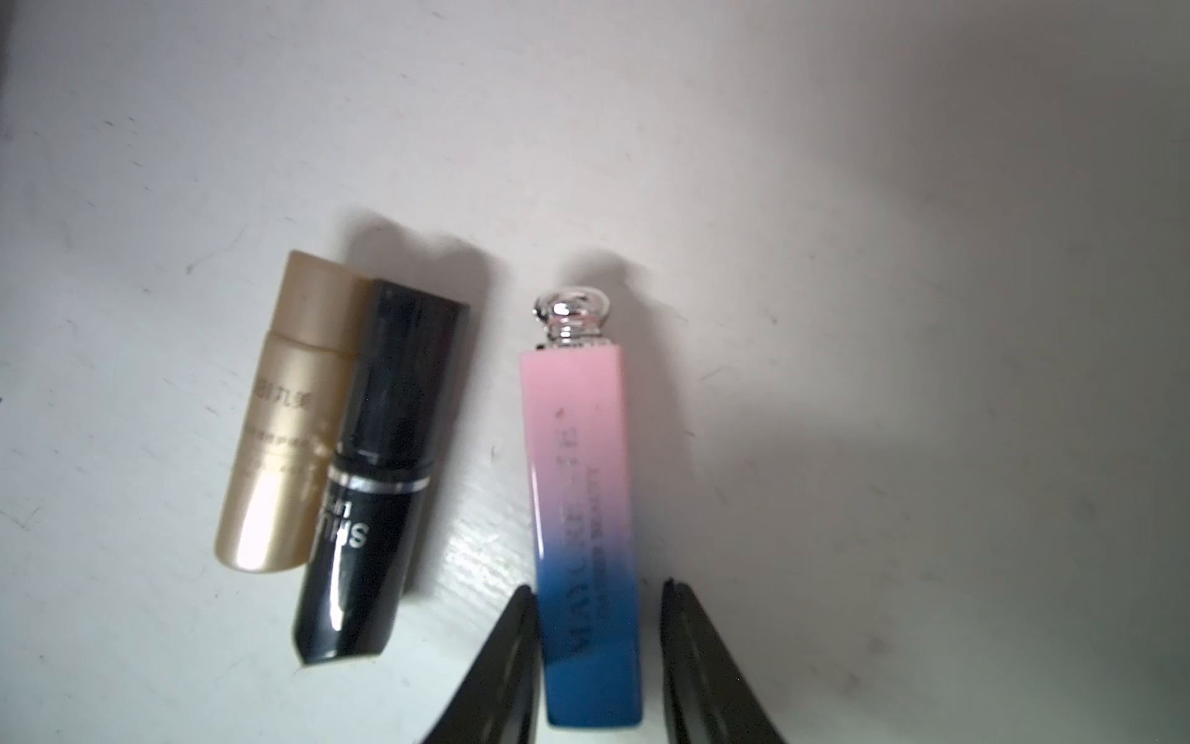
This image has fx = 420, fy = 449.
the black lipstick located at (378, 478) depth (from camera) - 8.5 cm.
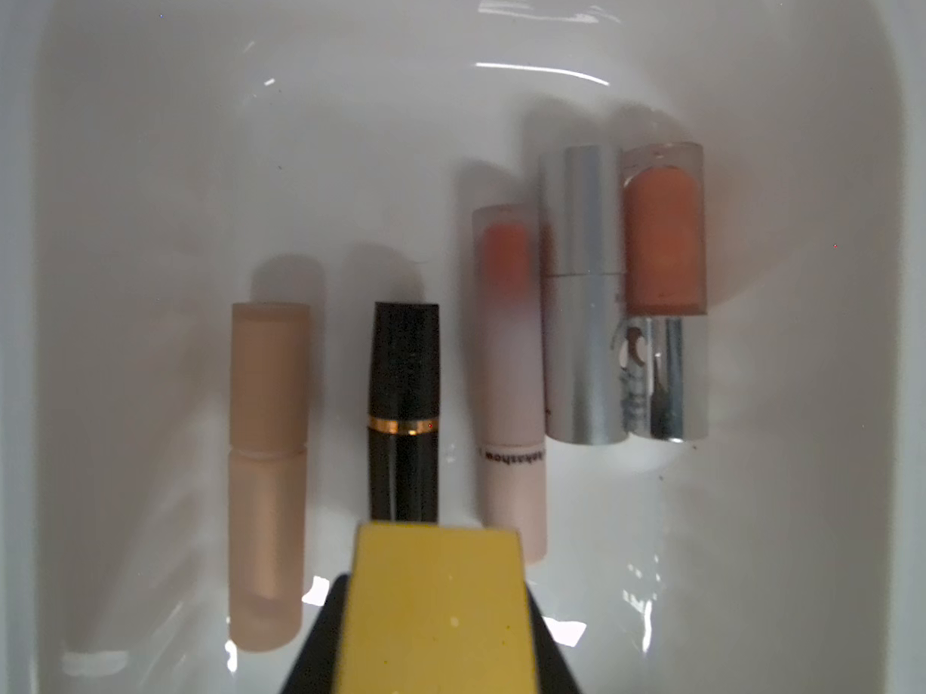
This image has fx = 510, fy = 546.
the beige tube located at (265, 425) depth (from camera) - 13.0 cm.
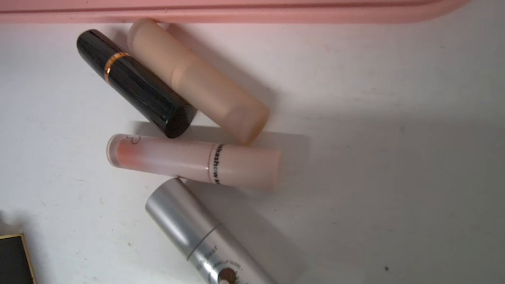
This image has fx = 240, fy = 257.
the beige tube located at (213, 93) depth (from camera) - 11.5 cm.
